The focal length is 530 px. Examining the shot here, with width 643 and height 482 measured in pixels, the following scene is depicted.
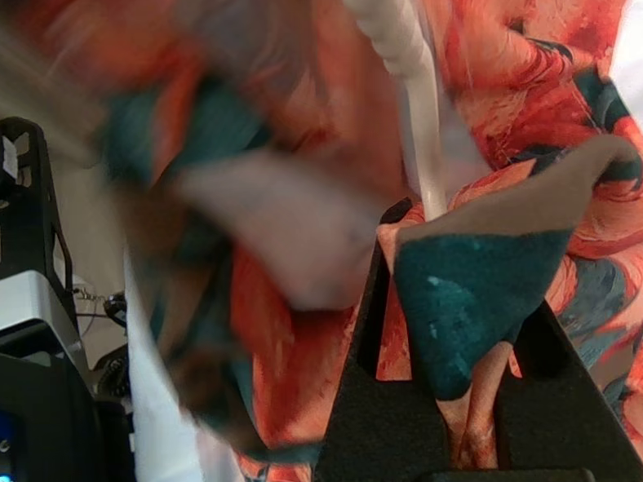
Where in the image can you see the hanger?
(415, 88)

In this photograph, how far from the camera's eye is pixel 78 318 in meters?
0.586

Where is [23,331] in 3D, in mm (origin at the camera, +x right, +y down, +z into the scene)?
(-276, 84, 534)

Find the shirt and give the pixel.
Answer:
(526, 104)

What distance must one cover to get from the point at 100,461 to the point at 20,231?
25.1 centimetres

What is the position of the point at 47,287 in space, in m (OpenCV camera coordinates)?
(-0.264, 0.045, 0.555)

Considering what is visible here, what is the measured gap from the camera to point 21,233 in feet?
1.946

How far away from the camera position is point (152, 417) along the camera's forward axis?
464 millimetres

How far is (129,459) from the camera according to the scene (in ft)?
1.768

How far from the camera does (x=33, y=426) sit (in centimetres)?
45.9

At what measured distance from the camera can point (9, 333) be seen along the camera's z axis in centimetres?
53.4

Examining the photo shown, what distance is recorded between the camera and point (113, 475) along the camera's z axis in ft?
1.752

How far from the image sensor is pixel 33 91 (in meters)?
1.456
